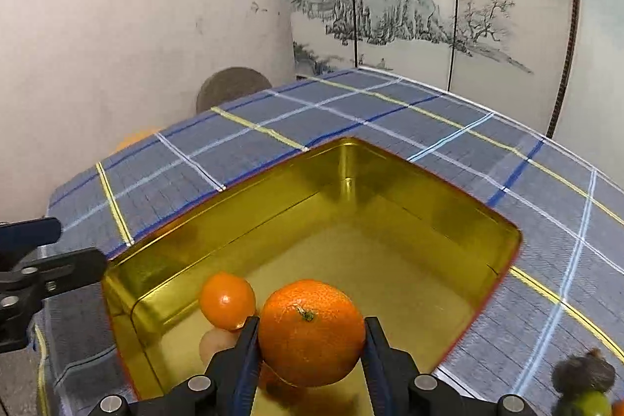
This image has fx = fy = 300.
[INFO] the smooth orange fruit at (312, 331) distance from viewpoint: 4.0 inches
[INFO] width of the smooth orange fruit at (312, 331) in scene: 1.5 inches
